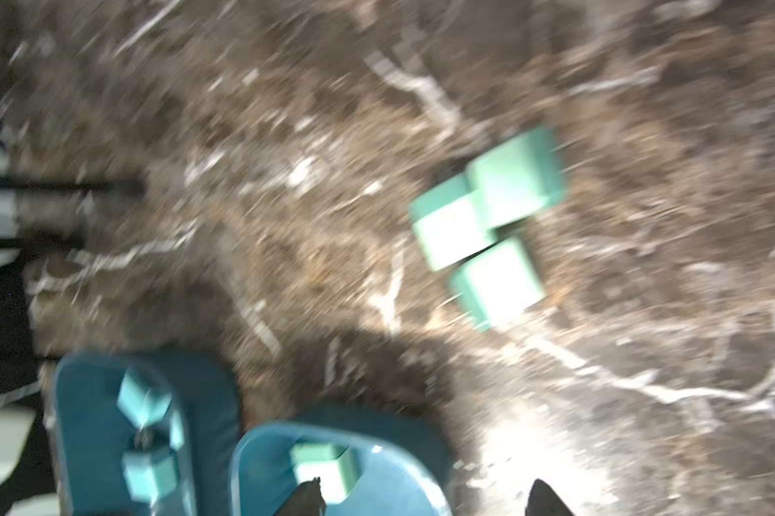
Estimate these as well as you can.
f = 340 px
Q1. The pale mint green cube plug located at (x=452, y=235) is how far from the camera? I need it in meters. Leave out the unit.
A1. 0.213

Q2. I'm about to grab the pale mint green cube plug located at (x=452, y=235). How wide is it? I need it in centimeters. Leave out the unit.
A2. 4.1

